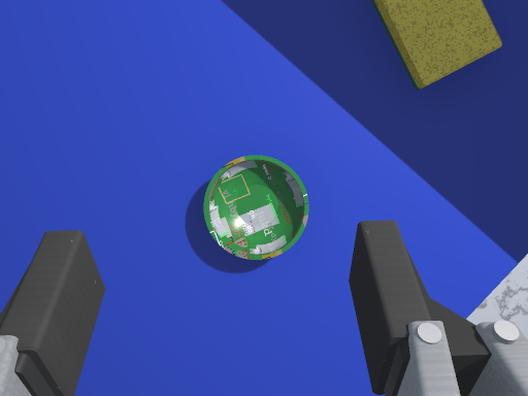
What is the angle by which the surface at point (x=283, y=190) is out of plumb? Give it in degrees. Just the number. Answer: 57
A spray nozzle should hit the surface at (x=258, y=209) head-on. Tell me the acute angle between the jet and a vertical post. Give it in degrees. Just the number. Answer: 0
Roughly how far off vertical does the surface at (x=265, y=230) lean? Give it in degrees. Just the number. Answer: 61
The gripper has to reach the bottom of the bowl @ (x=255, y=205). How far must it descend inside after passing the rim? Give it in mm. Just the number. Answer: 23
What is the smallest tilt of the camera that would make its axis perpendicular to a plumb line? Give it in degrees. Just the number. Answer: 86
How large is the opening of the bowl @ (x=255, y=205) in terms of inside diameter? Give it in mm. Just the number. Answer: 82
